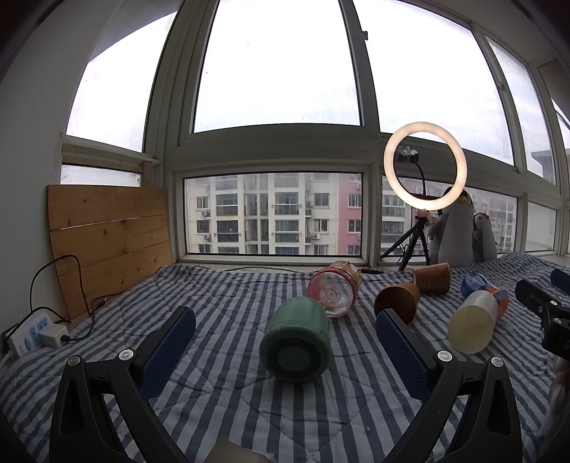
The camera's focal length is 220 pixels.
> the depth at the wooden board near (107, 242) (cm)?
40.0 cm
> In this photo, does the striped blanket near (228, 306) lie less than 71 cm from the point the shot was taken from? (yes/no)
yes
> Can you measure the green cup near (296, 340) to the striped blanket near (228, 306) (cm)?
22.4 cm
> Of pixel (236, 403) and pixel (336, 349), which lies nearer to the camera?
pixel (236, 403)
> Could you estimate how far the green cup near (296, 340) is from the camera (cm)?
20.1 cm
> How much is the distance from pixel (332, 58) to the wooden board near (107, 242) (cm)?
91.6 cm
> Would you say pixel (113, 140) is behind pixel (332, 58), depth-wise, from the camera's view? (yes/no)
no
